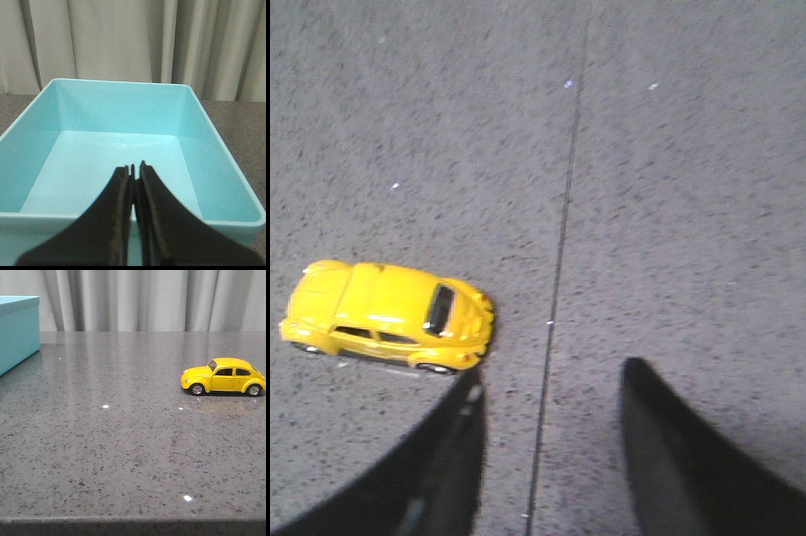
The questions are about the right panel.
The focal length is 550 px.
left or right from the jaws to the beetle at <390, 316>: left
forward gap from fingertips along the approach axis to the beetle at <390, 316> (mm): 136
